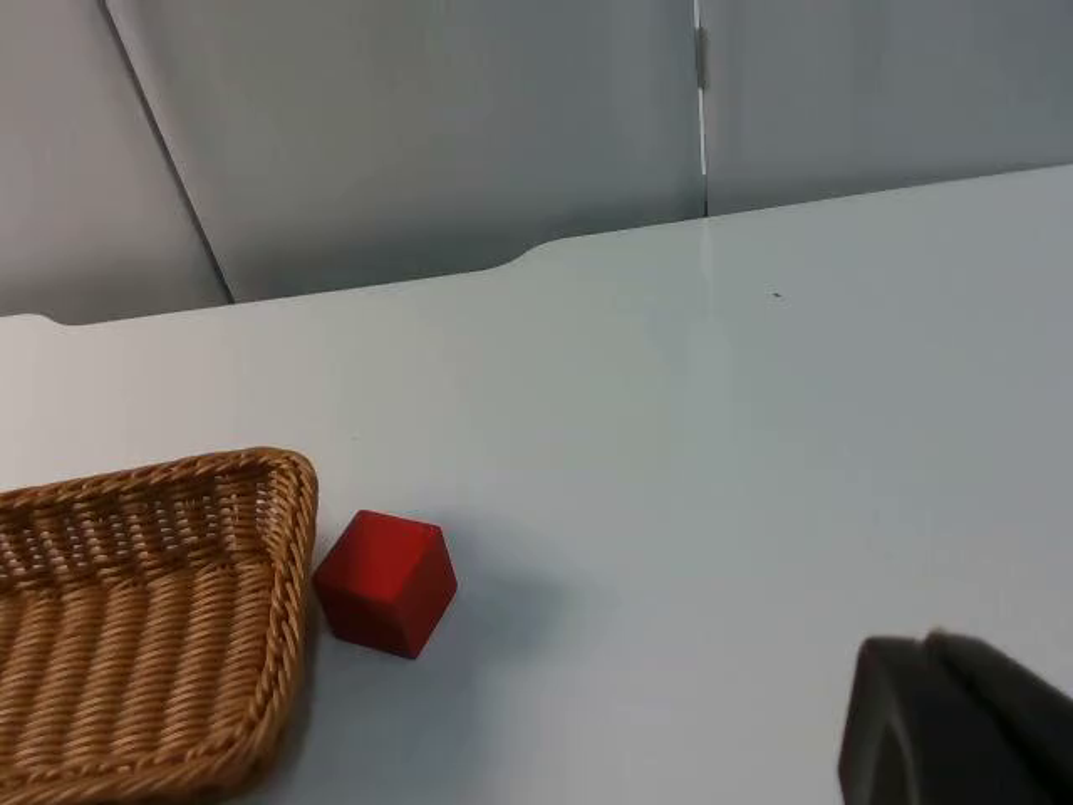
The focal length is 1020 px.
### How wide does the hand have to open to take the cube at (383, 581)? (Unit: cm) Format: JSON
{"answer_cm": 7.3}

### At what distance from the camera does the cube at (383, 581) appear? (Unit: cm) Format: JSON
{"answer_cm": 49.1}

